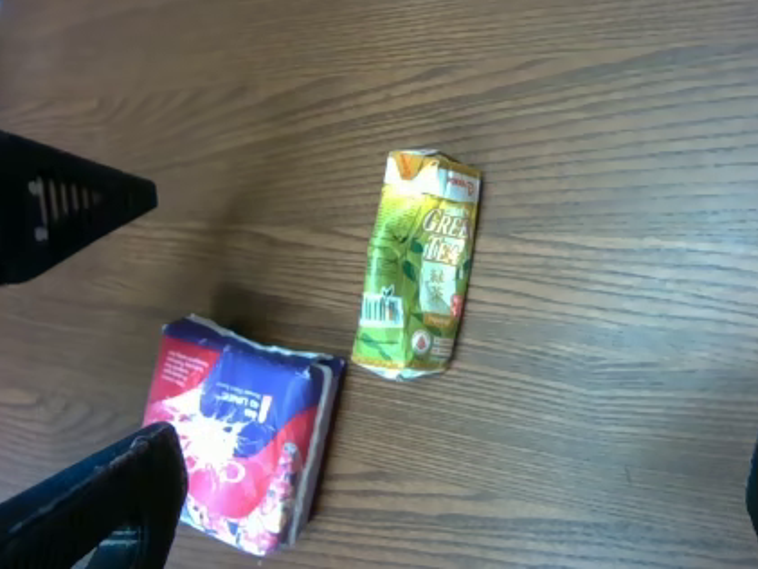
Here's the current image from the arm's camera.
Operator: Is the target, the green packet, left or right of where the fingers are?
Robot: Left.
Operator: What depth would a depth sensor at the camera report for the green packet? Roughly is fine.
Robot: 36 cm.
